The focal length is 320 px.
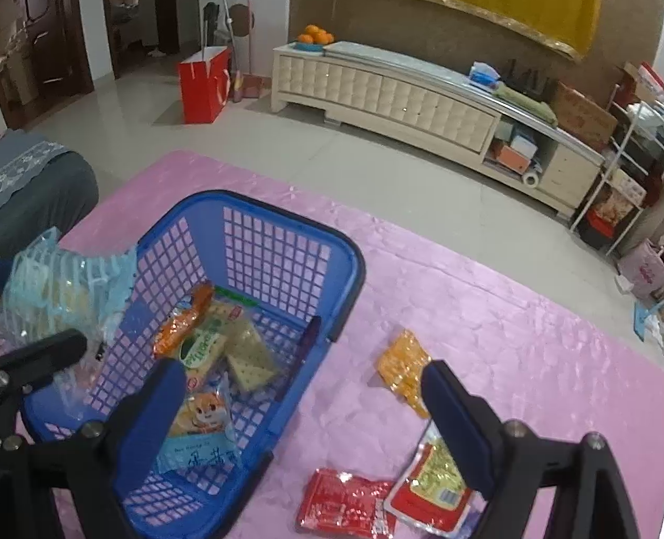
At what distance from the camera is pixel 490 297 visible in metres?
0.41

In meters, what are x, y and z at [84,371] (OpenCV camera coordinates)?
(-0.113, 0.048, 0.110)

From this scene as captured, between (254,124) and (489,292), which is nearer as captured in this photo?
(489,292)

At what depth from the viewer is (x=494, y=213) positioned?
1.28 m

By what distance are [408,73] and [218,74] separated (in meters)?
0.96

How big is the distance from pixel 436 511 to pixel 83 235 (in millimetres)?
580

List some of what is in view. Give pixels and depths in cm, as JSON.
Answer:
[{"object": "orange packet", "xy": [184, 319], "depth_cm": 28.7}, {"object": "red-and-yellow pouch", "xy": [433, 489], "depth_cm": 24.5}, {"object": "yellow-orange packet", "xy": [404, 368], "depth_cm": 32.1}, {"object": "green-and-white cracker pack", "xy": [218, 337], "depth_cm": 29.0}, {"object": "blue basket", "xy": [344, 253], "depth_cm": 25.7}, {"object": "pink tablecloth", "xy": [512, 316], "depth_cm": 39.3}]

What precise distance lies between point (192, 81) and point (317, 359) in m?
1.60

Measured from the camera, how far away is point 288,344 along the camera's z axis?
0.33 m

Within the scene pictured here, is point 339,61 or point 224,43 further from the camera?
point 224,43

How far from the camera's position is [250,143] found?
1378 mm

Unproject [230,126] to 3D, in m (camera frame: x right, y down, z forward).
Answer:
(-0.509, -0.741, 1.477)

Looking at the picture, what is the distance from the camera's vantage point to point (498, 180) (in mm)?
1455

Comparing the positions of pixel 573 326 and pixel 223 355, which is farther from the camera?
pixel 573 326

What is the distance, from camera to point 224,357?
0.29 meters

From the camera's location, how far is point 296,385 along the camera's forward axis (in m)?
0.18

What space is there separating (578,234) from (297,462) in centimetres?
174.1

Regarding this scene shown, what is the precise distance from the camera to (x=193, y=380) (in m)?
0.26
